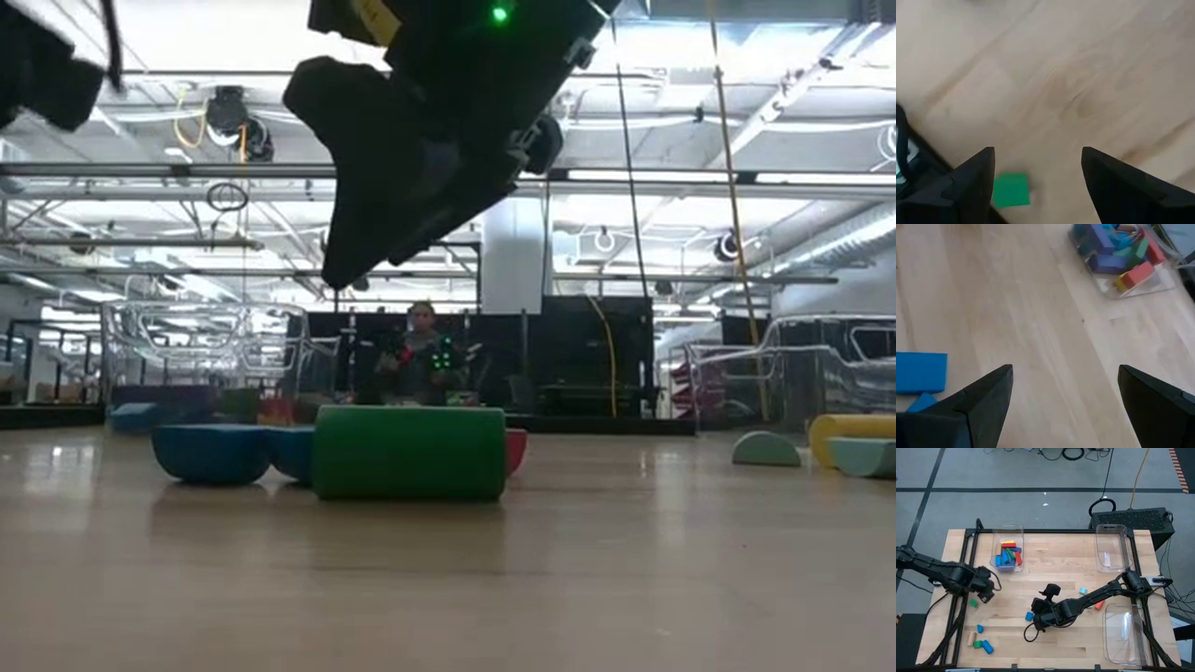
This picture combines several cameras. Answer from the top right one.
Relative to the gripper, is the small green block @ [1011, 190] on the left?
yes
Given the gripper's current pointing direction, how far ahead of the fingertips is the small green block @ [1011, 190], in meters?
Depth-wise, along the approach, the small green block @ [1011, 190] lies in front of the fingers by 0.089 m.
